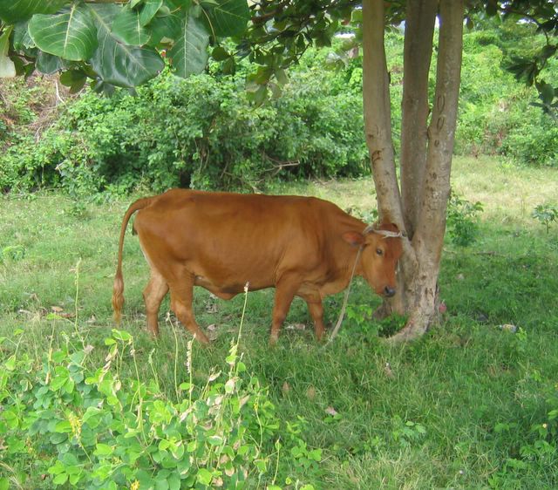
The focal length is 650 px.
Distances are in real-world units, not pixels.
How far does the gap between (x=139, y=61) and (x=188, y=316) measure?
3393mm

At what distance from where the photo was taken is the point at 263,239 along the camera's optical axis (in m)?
5.22

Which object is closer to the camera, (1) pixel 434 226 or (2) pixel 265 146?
(1) pixel 434 226

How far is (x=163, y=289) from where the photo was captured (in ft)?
17.9

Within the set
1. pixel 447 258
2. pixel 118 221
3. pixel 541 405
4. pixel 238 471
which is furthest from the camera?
pixel 118 221

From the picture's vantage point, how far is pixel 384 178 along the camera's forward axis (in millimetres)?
4957

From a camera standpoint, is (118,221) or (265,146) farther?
(265,146)

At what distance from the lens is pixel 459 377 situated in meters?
4.11

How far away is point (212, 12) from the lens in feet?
7.23

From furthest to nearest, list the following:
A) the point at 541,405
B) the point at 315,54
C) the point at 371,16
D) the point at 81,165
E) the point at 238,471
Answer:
1. the point at 315,54
2. the point at 81,165
3. the point at 371,16
4. the point at 541,405
5. the point at 238,471

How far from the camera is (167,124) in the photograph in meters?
10.3

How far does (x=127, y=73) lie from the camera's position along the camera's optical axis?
2082 millimetres

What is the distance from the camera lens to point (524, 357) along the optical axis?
4383 millimetres

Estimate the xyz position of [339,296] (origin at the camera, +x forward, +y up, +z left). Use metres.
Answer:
(6.38, -0.50, -0.59)

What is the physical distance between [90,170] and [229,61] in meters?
6.14

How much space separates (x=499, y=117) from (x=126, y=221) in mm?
12737

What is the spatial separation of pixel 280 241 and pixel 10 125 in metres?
8.71

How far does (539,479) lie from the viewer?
3076 millimetres

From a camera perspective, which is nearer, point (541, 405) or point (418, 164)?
point (541, 405)

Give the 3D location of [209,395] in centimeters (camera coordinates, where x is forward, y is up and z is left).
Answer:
(256, -59, 27)

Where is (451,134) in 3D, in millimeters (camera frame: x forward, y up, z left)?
(4723, 801, -1250)

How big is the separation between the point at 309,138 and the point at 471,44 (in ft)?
32.7

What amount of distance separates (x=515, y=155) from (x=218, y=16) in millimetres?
13988
